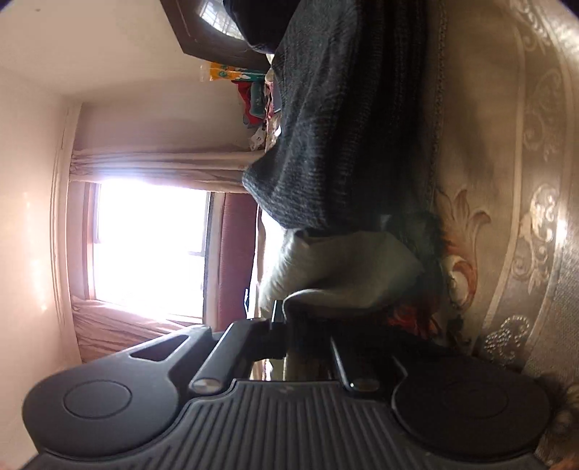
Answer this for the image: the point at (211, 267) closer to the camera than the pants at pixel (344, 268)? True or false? False
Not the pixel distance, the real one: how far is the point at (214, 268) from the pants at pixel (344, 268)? About 7.8ft apart.
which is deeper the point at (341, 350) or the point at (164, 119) The point at (164, 119) is farther.
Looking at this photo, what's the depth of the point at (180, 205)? 8.0ft, roughly.
